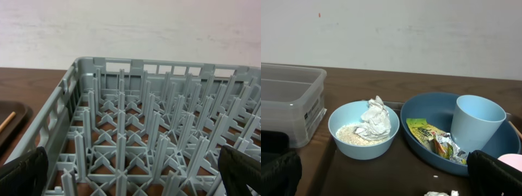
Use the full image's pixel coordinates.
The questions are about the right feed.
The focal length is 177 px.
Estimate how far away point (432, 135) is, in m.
0.318
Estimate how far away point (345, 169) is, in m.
0.270
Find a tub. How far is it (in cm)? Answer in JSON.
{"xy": [262, 103], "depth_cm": 24.3}
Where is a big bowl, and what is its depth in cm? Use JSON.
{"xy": [434, 108], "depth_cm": 39.1}
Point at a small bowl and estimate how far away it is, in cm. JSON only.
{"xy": [363, 151], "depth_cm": 26.2}
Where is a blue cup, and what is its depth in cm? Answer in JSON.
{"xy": [478, 128], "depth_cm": 26.0}
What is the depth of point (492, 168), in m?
0.077
